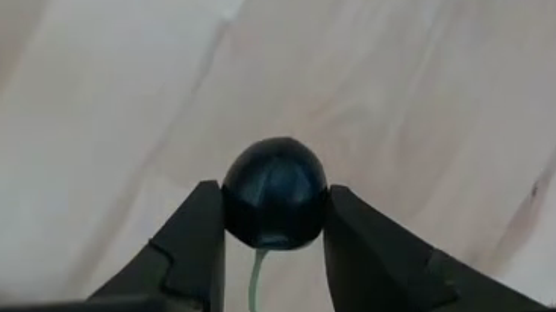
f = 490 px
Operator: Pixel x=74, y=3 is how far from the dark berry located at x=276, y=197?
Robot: about 21.5 centimeters
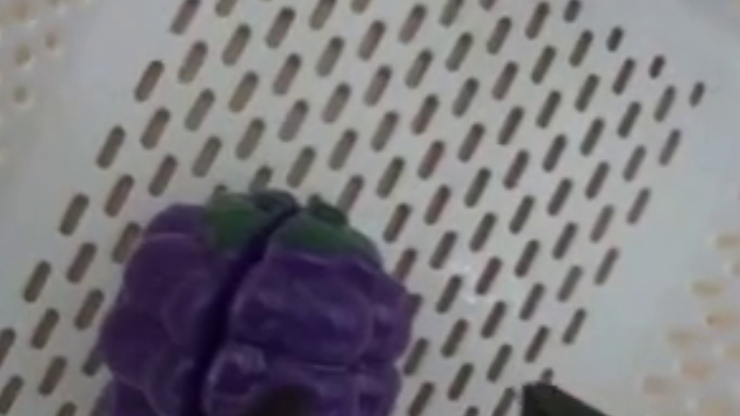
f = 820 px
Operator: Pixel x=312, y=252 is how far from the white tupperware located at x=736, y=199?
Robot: about 9.9 centimeters
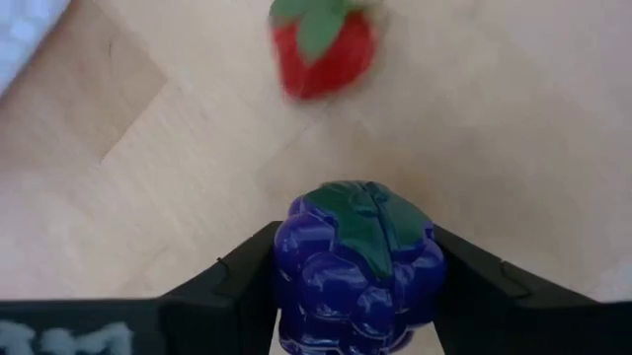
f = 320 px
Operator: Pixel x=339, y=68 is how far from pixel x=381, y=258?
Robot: about 5.8 centimeters
